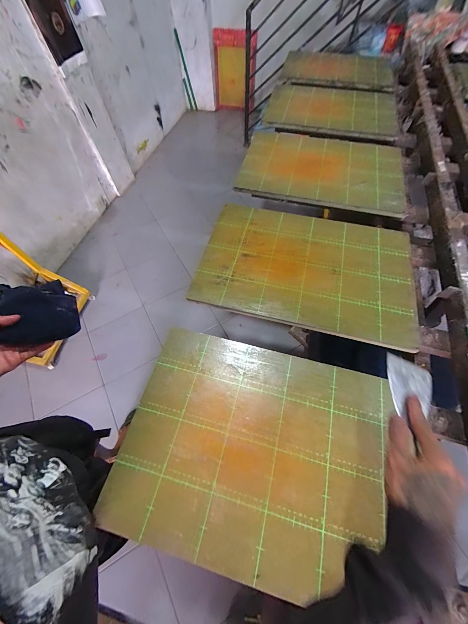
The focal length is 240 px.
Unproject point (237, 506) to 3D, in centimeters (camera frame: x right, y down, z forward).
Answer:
(0.5, 35.1, 42.8)

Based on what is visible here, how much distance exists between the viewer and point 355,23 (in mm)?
1581

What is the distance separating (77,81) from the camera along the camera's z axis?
1.514m

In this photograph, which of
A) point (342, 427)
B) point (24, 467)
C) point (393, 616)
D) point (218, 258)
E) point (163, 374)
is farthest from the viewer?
point (218, 258)

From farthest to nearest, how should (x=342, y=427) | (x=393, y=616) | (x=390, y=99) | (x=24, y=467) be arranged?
(x=390, y=99)
(x=342, y=427)
(x=24, y=467)
(x=393, y=616)

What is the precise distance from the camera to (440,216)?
27.94 inches

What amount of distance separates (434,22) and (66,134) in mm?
2378

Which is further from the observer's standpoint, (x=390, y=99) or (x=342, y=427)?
(x=390, y=99)

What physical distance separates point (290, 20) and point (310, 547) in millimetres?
2750

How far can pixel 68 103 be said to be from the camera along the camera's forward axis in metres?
1.484

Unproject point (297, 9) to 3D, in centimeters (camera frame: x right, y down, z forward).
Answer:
(42.5, -203.4, 159.1)

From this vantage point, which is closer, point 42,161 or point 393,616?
point 393,616

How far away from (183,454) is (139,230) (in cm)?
193.1

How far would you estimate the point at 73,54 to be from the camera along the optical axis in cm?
143.4

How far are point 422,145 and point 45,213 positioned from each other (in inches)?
85.21

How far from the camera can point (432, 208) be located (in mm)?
743

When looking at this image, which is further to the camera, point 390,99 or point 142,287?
point 142,287

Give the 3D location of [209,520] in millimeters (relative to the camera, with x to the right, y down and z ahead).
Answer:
(-43, 368, 419)

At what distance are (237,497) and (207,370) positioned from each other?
24.4 cm

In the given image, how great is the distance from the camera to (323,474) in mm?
453

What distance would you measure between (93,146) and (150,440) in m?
2.157

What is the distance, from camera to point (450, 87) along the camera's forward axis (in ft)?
3.554

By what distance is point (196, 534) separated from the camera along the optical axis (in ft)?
1.341
